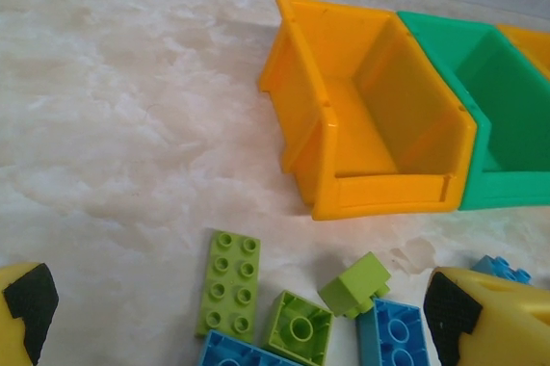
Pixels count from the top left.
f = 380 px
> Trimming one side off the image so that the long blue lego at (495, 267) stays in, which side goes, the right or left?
left
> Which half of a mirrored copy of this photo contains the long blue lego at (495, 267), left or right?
left
